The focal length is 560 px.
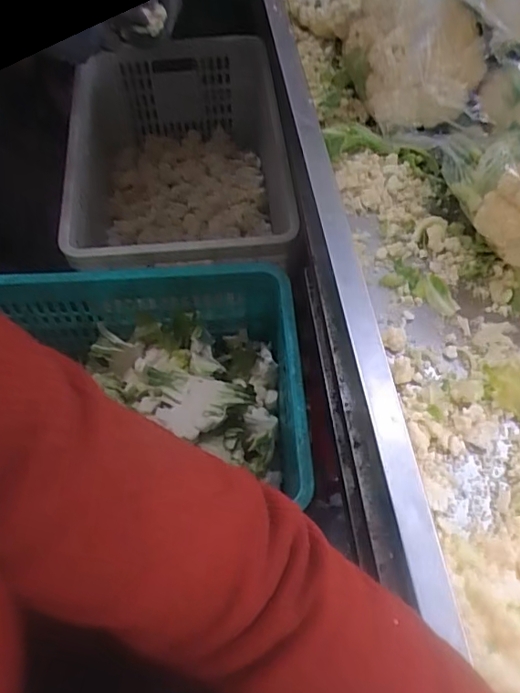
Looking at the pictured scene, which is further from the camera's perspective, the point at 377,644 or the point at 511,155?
the point at 511,155

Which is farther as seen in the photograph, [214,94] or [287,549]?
[214,94]

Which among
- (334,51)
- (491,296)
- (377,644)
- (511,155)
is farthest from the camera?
(334,51)

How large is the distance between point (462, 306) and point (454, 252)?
7.2cm

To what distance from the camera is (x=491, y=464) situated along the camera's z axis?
0.52 m

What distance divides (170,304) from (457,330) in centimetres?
40.4

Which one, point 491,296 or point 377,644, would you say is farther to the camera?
point 491,296

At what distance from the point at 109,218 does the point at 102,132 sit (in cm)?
21.6

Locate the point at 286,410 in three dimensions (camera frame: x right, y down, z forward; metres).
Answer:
(0.036, 0.090, 0.779)

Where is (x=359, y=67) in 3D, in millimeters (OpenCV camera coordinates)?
(123, -343, 684)

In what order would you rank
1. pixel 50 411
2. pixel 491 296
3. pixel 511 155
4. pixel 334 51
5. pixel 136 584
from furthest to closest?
pixel 334 51 > pixel 491 296 > pixel 511 155 > pixel 136 584 > pixel 50 411

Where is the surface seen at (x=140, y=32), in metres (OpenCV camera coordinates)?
(-0.180, -0.473, 0.836)

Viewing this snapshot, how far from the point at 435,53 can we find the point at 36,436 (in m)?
0.59

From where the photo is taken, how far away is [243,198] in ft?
3.41

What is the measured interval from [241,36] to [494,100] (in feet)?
1.75

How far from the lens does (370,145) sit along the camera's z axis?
0.70 m

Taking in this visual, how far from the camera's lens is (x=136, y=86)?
1.12m

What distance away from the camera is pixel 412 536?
0.41 m

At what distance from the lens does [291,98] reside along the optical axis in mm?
714

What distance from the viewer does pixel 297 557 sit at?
290mm

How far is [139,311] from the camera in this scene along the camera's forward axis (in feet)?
2.62

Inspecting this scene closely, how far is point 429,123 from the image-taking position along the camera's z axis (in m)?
0.70

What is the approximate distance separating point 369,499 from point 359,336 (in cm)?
14.5
